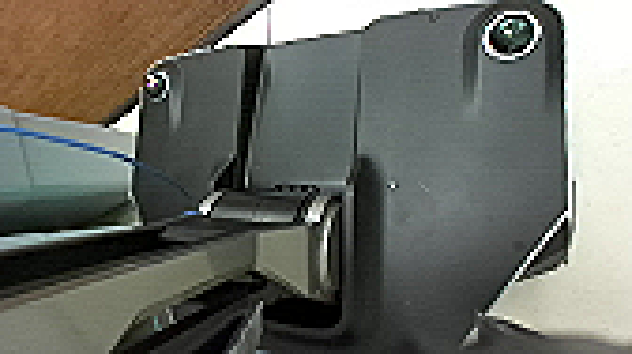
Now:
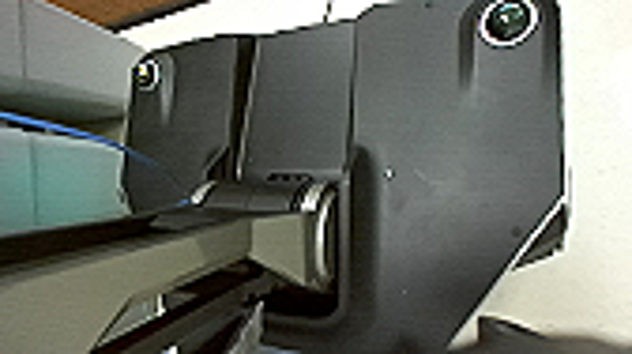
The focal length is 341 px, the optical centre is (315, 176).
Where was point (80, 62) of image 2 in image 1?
[79, 160]
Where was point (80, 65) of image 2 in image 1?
[80, 163]
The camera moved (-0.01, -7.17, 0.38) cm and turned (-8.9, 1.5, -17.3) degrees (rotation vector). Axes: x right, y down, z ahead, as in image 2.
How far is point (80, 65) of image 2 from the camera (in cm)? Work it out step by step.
Match in image 1: (80, 163)
Lens distortion: small
With the camera's turn undone = (80, 163) rotated by (8.9, -1.5, 17.3) degrees = (82, 34)
Parallax in y = 34 − 65 = -31 px
Pixels from centre = 34 − 176 = -142 px
Depth = (focal length × move down − pixels from centre × move ahead) / parallax = (341 × (-7.17) − (-142) × 0.38) / (-31) = (-2444.97 − (-53.96)) / (-31) = -2391.01 / (-31) = 77.1 cm
